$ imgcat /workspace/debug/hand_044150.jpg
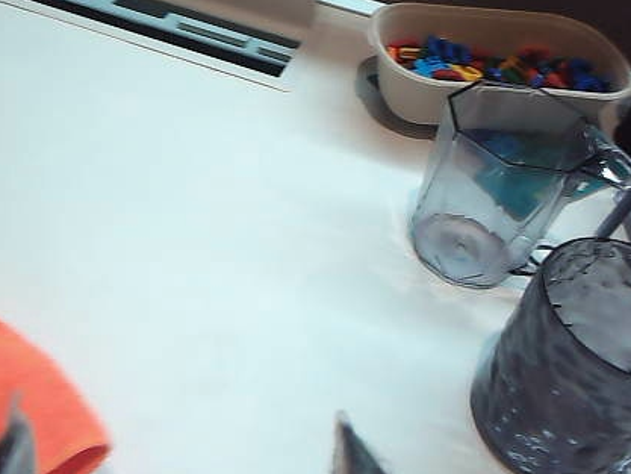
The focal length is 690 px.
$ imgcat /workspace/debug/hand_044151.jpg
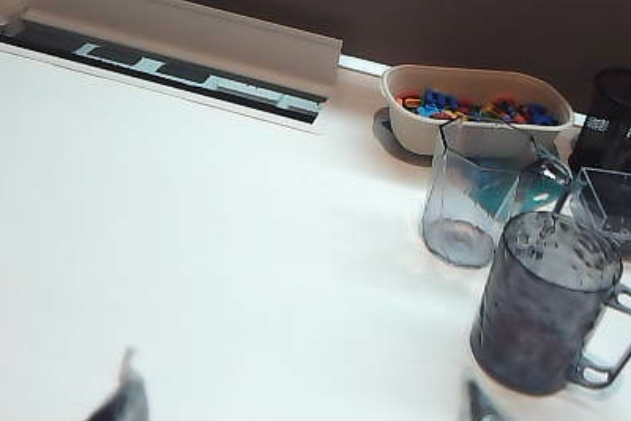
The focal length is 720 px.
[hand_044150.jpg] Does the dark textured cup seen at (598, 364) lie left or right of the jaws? Right for the dark textured cup seen at (598, 364).
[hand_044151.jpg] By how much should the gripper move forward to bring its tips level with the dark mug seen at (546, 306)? I'd say 25.2 centimetres.
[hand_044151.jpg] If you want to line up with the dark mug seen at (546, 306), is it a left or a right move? Right, that's it.
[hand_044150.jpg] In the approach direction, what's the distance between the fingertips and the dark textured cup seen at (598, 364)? The dark textured cup seen at (598, 364) is 12.9 centimetres ahead.
